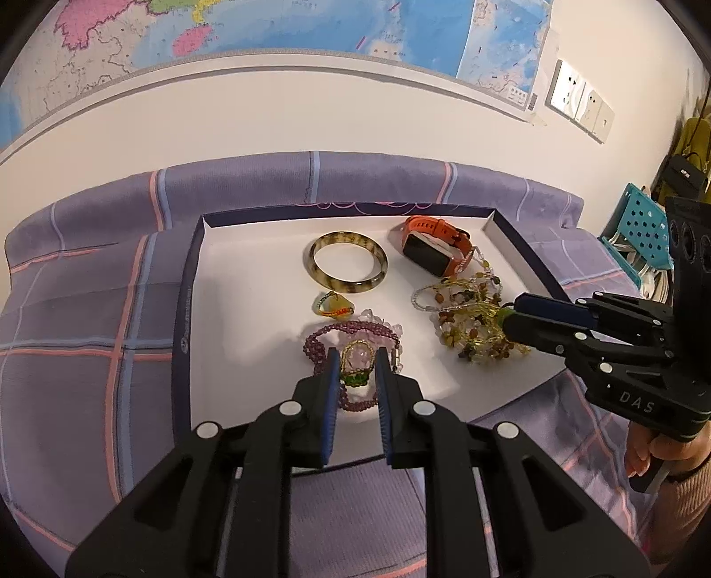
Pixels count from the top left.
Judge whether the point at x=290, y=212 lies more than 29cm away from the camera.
No.
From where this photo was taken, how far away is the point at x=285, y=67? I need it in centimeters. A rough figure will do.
The depth is 19cm.
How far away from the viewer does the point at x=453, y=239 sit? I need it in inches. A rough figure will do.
Somewhere near 10in.
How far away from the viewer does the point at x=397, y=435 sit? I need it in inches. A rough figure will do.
Somewhere near 3in.
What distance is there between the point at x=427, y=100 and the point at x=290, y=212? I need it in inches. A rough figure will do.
Around 8in, point to point.
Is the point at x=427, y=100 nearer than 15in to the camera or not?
Yes.
